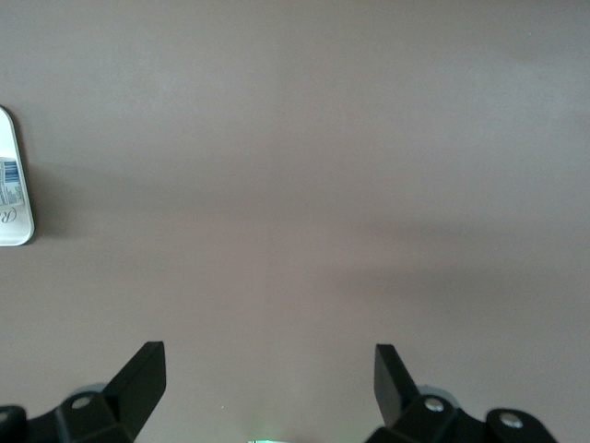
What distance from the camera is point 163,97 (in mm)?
529

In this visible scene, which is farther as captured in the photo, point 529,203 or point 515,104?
point 529,203

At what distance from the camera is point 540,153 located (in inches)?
21.58

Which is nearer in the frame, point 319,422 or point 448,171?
point 448,171

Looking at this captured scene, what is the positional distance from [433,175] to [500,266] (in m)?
0.196

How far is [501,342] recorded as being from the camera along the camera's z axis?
0.628m

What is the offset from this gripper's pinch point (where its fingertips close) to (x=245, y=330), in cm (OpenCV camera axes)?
(-7.9, 12.8, 45.8)

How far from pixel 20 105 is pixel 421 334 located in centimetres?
74.1

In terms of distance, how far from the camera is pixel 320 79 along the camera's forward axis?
0.523 m

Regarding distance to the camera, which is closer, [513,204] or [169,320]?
[513,204]

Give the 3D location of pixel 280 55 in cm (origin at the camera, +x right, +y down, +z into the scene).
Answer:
(-2.4, -24.2, 51.5)

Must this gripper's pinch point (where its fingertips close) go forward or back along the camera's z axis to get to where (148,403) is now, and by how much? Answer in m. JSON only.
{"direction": "back", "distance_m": 0.029}

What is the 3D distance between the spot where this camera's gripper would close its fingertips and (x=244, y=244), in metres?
0.427

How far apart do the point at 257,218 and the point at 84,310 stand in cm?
34.7

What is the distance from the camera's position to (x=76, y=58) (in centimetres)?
51.6

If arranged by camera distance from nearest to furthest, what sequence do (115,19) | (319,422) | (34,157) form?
(115,19), (34,157), (319,422)

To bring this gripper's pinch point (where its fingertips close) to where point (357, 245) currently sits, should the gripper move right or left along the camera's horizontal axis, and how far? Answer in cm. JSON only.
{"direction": "right", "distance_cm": 10.9}

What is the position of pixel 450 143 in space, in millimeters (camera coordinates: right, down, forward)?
(235, -122, 545)

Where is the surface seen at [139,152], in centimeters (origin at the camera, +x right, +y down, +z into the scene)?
(-24.3, -10.8, 54.8)

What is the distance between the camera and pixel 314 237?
581mm

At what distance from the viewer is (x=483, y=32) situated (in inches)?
19.98

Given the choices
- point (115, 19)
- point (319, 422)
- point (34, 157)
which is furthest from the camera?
point (319, 422)

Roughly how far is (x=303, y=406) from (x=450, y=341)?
0.292 m

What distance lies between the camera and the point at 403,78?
20.56 inches

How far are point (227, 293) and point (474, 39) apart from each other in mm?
545

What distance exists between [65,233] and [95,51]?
28.7cm

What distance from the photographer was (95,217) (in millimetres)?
573
